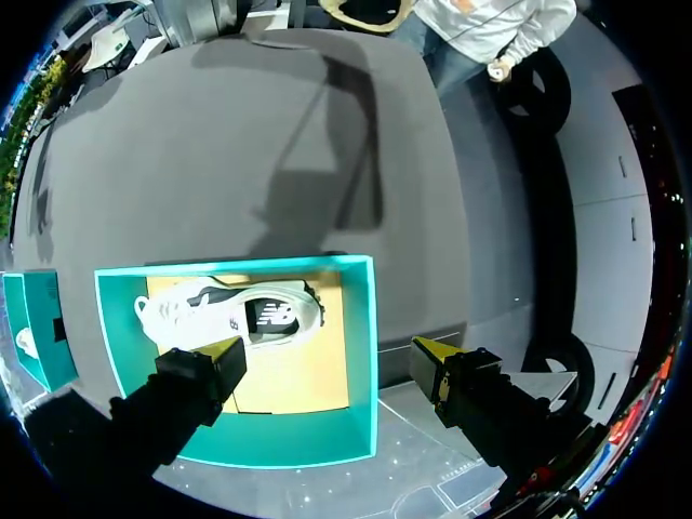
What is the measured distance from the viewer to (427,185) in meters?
0.419

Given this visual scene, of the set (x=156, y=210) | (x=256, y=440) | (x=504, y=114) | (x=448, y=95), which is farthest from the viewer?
(x=504, y=114)

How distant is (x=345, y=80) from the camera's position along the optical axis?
38.9 cm

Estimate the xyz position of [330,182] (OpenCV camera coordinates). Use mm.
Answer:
(-14, -132, 380)

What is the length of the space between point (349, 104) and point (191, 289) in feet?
1.447

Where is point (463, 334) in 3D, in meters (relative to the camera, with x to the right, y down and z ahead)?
(0.277, 0.169, 0.434)

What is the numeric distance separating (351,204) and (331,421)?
1.263ft

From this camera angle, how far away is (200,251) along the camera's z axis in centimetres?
33.4

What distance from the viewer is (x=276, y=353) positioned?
352mm

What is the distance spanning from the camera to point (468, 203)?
1346 mm

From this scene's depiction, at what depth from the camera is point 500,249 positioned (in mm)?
1401

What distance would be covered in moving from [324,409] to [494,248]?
1.593 meters

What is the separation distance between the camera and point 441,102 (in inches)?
52.97

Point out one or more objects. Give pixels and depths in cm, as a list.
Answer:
- grey shoe (233, 314): 24.8 cm

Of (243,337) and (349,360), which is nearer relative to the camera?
(243,337)

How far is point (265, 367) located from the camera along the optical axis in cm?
34.7

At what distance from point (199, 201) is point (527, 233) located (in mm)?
2204

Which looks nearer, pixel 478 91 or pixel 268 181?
pixel 268 181
